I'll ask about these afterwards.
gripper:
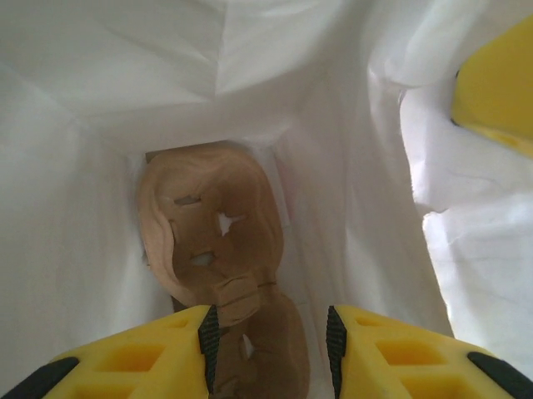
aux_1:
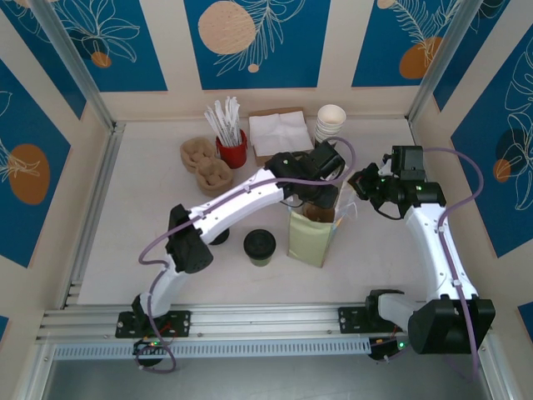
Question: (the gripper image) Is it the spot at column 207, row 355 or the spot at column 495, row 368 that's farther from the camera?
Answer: the spot at column 207, row 355

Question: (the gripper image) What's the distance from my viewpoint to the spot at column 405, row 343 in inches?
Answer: 2.7in

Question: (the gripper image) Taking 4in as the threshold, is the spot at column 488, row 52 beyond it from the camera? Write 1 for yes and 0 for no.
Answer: 0

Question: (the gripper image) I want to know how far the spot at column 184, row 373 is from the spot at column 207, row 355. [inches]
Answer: 0.8in

